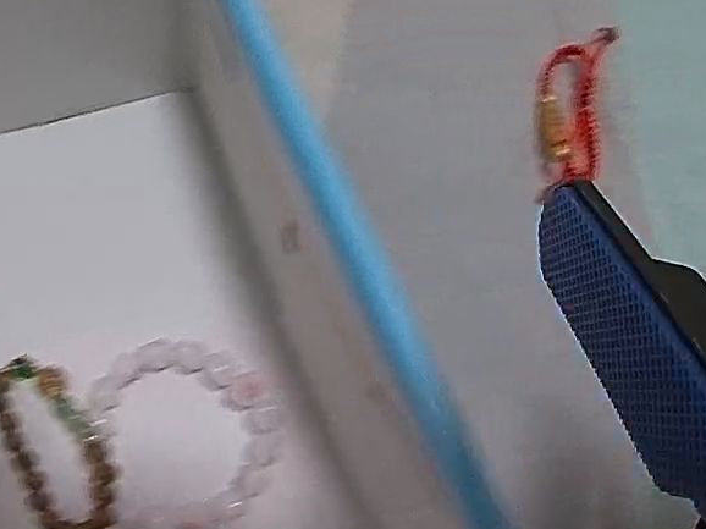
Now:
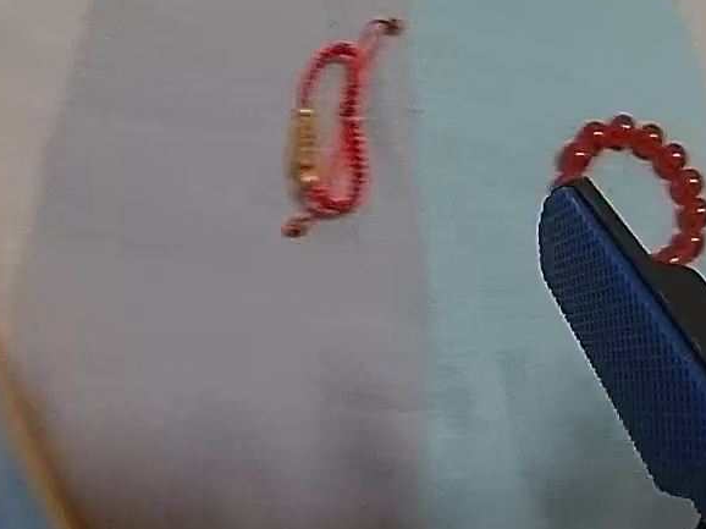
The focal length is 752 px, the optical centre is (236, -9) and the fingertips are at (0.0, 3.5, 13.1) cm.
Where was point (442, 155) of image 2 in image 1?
[654, 146]
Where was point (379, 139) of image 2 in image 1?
[606, 128]
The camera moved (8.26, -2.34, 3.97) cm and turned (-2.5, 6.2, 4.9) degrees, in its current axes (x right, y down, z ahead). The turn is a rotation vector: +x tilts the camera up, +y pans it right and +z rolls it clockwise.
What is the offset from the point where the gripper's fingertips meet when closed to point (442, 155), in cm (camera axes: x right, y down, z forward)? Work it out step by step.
Match in image 1: (654, 146)
Lens distortion: too large to triangulate
Depth ≈ 28.7 cm
Right of the camera ≈ 8.2 cm
Down from the camera ≈ 6.6 cm
From the fingertips = (right, down, depth) - fingertips = (8.2, 6.6, 28.7) - (0.0, 3.5, 13.1) = (8.2, 3.1, 15.6) cm
If I closed now, would that point be between the fingertips? no
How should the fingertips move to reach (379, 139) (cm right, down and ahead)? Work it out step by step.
Match in image 1: (606, 128)
Lens distortion: too large to triangulate
Depth ≈ 29.2 cm
Right of the camera ≈ 5.7 cm
Down from the camera ≈ 5.9 cm
From the fingertips = (right, down, depth) - fingertips = (5.7, 5.9, 29.2) - (0.0, 3.5, 13.1) = (5.7, 2.4, 16.1) cm
If I closed now, would that point be between the fingertips? no
